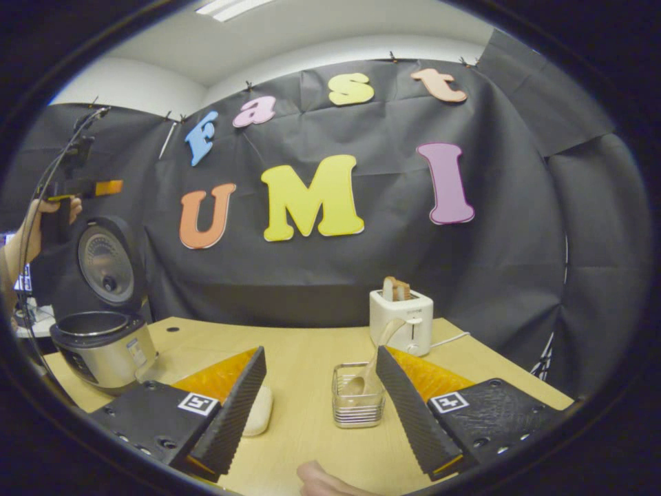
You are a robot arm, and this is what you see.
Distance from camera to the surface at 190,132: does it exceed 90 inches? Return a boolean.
false
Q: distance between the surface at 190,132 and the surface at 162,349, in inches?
51 inches
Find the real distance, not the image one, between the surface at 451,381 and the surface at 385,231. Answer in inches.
25 inches
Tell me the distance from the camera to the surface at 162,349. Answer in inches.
19 inches
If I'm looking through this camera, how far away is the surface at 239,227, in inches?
32 inches
